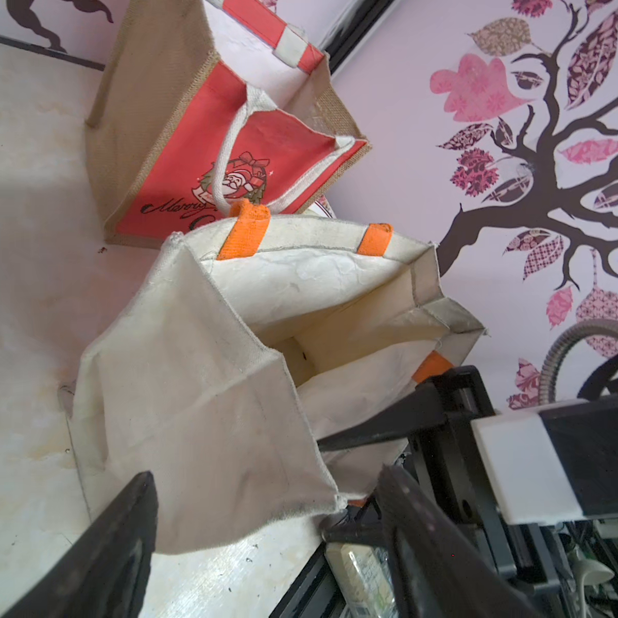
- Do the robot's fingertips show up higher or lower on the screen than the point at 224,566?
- In the photo, the robot's fingertips appear higher than the point at 224,566.
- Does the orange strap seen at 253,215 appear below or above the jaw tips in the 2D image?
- The orange strap seen at 253,215 appears above the jaw tips in the 2D image.
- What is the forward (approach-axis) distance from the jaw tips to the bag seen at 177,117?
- Approximately 27.5 cm.
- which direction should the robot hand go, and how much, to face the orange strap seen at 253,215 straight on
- Needs 0.8 cm to the left and 2.8 cm up to point at the orange strap seen at 253,215.
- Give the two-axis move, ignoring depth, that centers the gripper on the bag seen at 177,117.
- Slide 7.7 cm to the left and 8.2 cm up.
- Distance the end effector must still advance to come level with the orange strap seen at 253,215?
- Roughly 16.9 cm ahead of the tips.
